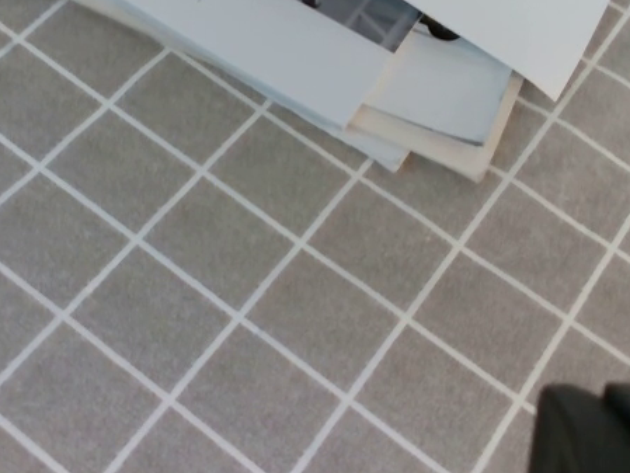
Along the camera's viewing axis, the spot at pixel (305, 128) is 34.7 cm out.
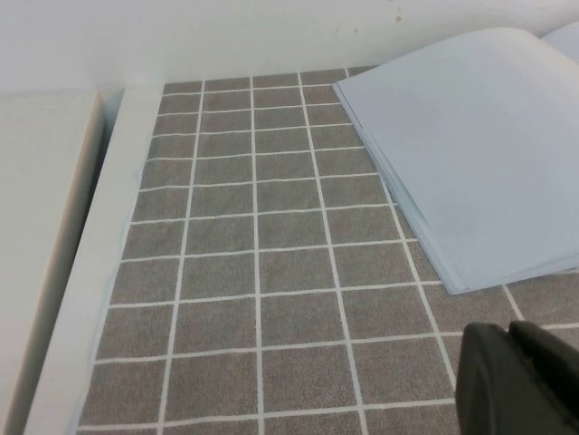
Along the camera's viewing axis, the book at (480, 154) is 43.1 cm out.
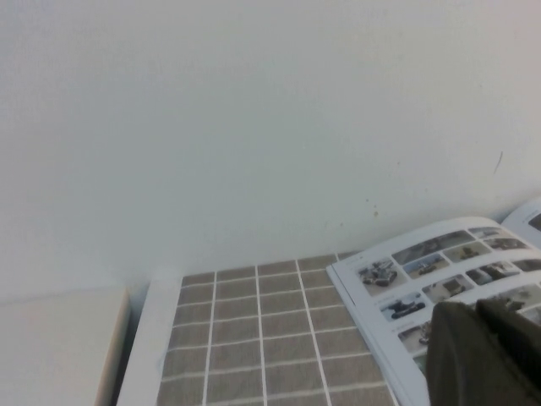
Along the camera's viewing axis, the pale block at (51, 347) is 55.7 cm out.
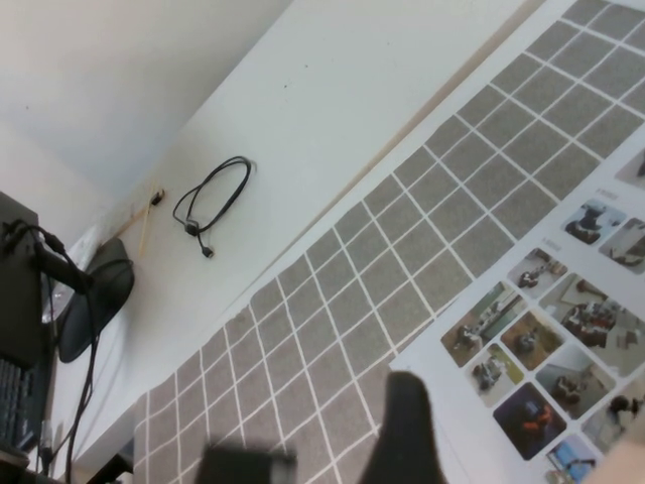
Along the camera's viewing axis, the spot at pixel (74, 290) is 91.8 cm out.
